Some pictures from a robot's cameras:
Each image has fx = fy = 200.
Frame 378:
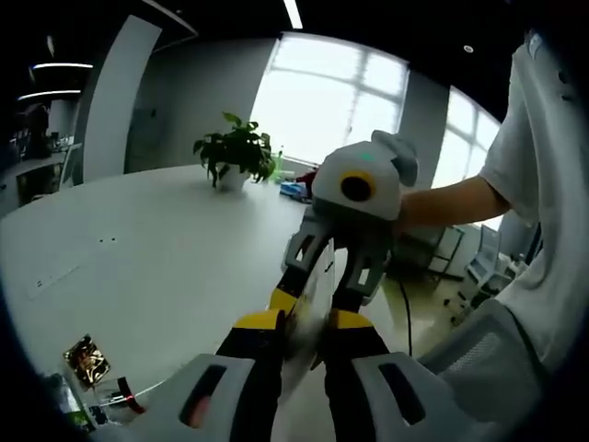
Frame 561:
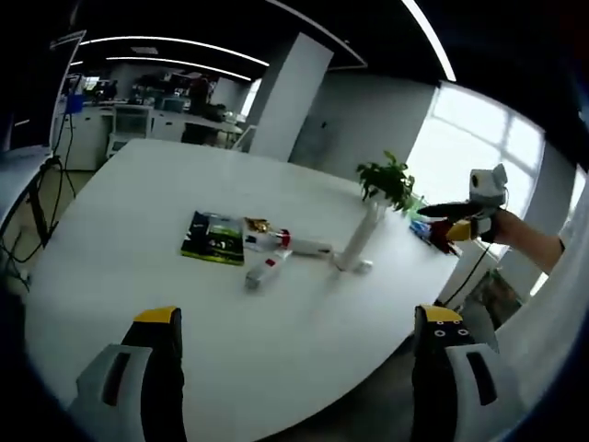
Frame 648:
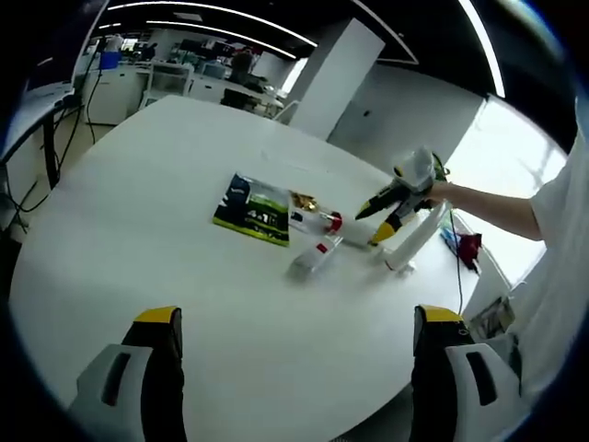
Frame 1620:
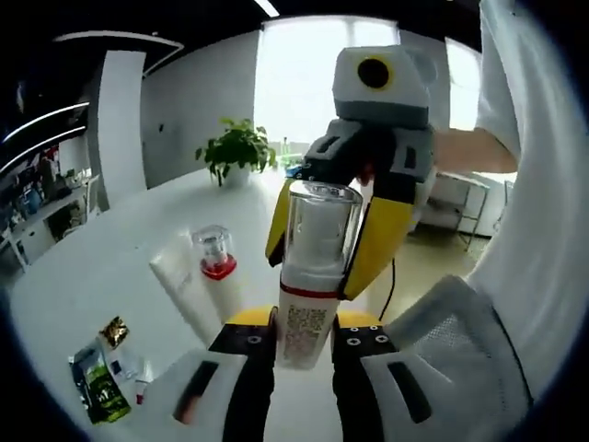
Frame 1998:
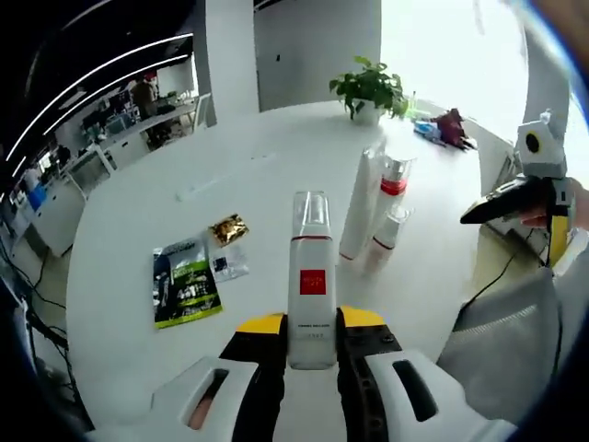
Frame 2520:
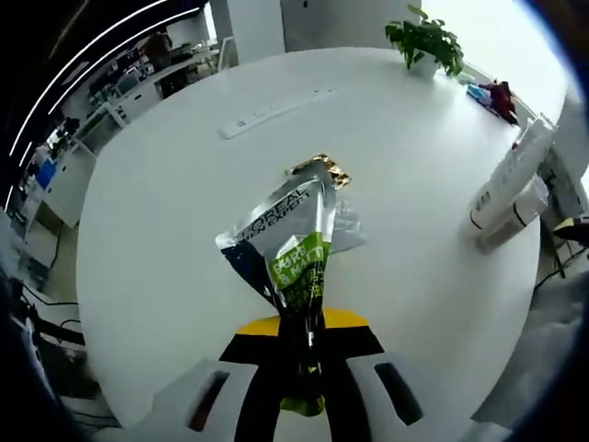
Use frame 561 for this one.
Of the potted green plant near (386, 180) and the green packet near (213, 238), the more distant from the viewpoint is the potted green plant.
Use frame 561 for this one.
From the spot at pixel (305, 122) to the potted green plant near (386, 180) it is 11 feet.
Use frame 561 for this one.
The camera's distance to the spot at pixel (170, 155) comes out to 2 feet.
